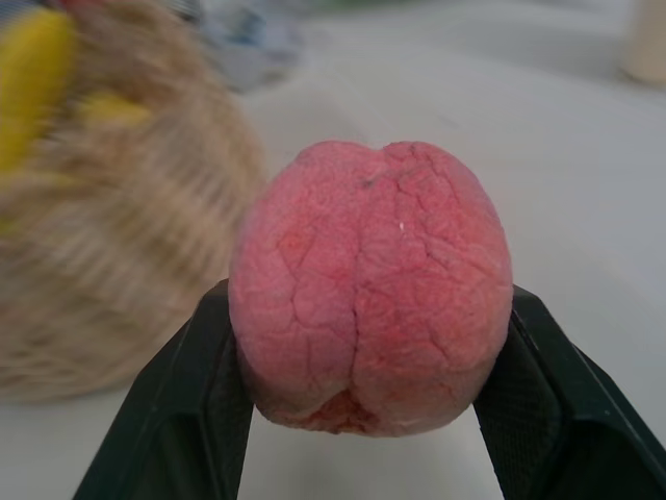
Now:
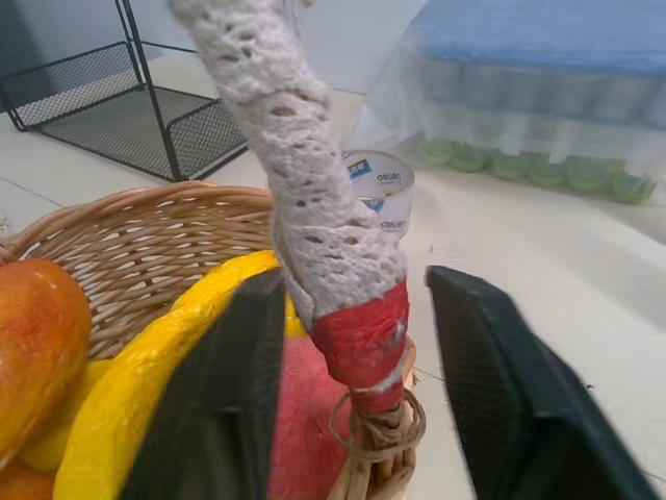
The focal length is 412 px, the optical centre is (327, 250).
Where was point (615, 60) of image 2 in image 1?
out of view
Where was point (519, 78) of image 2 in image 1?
out of view
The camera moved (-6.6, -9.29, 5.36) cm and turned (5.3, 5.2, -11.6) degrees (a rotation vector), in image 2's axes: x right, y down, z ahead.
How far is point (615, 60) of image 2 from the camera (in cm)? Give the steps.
In image 1: out of view, so can't triangulate
Estimated depth ≈ 31.4 cm
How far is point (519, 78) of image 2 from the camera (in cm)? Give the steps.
In image 1: out of view, so can't triangulate
Estimated depth ≈ 34.3 cm
